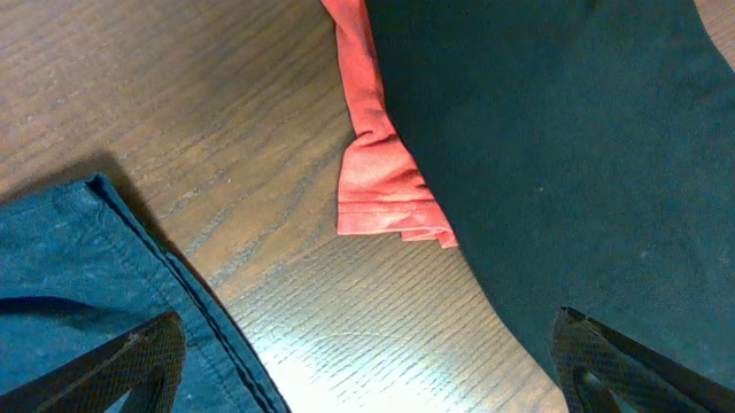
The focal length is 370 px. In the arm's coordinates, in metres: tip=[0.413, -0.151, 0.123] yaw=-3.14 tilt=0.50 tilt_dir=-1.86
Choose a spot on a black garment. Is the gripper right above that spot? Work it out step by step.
Black garment: at (559, 98)
Going straight down, the gripper lands at: (331, 273)
Error right in the image: about 0.146 m
Error up in the image: about 0.111 m
Image right, in the arm's axes = (cos(yaw), sin(yaw)) = (cos(-3.14), sin(-3.14)) = (-1.000, -0.002)
Image up, in the arm's axes = (-sin(yaw), cos(yaw)) = (0.002, -1.000)
Move = error right * image right + error up * image up = 0.146 * (-1.000, -0.002) + 0.111 * (0.002, -1.000) = (-0.146, -0.111) m
Target = tip + move = (0.413, -0.151) + (-0.146, -0.111) = (0.267, -0.262) m
Distance to move = sqrt((-0.146)^2 + (-0.111)^2) = 0.183 m
Lined up (within 0.02 m)? 0.183 >= 0.02, so no
